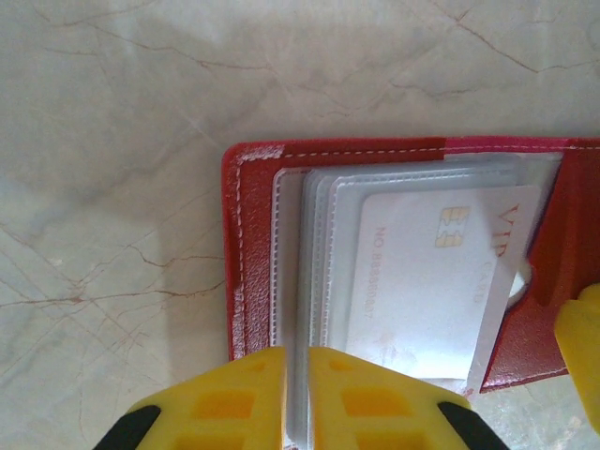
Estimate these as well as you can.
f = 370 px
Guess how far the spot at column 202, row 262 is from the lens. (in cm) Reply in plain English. Around 9.5 cm.
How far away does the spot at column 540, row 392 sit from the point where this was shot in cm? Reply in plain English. The spot at column 540, row 392 sits about 16.8 cm away.
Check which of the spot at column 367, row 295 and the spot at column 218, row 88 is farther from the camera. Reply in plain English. The spot at column 367, row 295 is deeper.
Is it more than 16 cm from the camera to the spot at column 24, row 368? No
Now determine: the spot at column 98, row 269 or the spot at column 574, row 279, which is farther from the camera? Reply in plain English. The spot at column 574, row 279, by depth.
